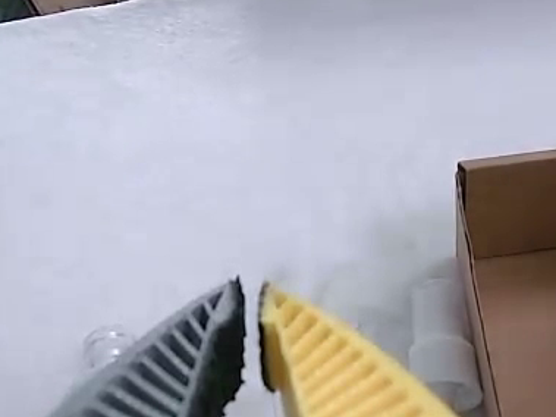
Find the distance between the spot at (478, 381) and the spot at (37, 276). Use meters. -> 0.202 m
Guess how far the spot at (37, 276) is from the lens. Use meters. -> 0.314 m
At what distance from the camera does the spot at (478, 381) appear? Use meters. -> 0.225 m
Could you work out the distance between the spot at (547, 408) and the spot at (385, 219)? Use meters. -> 0.105 m
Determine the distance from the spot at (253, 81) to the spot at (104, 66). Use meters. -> 0.097 m
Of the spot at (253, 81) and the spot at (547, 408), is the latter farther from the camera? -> no
